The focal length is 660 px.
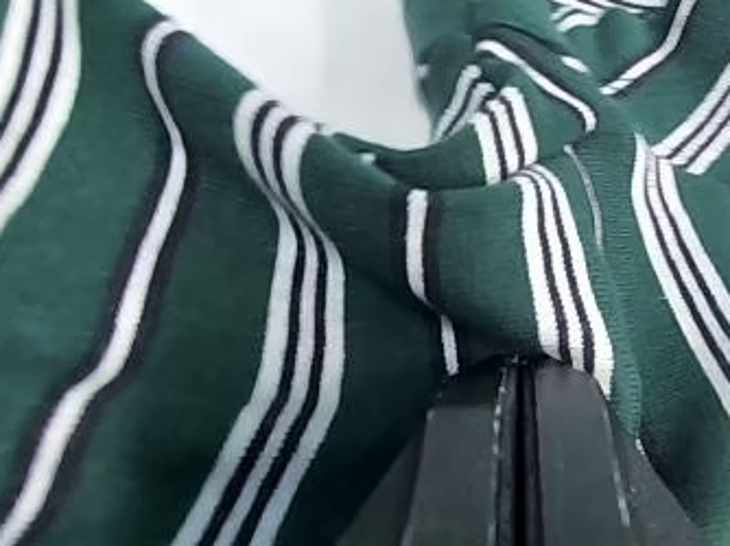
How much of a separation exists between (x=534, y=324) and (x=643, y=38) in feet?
0.31

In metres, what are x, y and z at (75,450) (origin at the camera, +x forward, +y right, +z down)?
(0.087, -0.034, 0.022)

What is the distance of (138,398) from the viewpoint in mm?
90

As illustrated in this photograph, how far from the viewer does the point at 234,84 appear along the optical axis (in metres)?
0.10

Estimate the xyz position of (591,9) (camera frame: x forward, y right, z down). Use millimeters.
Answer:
(150, 51, -59)

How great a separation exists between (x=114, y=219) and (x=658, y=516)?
0.258ft

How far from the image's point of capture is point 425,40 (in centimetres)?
12.4

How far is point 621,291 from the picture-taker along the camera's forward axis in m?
0.10

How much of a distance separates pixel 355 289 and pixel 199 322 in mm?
21

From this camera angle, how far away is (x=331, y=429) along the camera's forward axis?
0.09 m

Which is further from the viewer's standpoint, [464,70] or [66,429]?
[464,70]

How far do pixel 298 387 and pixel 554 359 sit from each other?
0.03m

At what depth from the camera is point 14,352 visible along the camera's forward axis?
9.1 centimetres

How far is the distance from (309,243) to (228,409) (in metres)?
0.03

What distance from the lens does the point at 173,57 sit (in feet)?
0.34

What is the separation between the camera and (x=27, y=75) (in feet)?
0.34

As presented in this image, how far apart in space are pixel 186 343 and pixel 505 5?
8.9 cm

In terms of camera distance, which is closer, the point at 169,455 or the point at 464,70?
the point at 169,455

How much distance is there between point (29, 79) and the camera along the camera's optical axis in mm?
103

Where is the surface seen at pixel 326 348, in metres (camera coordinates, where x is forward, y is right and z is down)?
(0.094, -0.005, 0.010)

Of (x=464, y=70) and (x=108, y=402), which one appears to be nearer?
(x=108, y=402)
